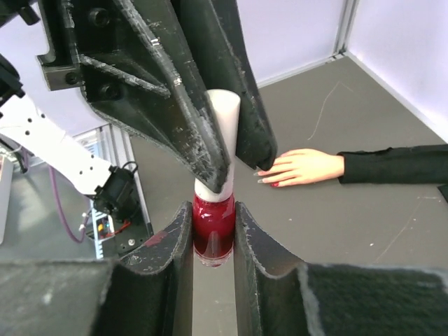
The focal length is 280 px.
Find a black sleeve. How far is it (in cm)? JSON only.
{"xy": [417, 164], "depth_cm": 56.8}
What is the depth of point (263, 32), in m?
0.769
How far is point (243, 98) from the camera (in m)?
0.101
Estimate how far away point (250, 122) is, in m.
0.102
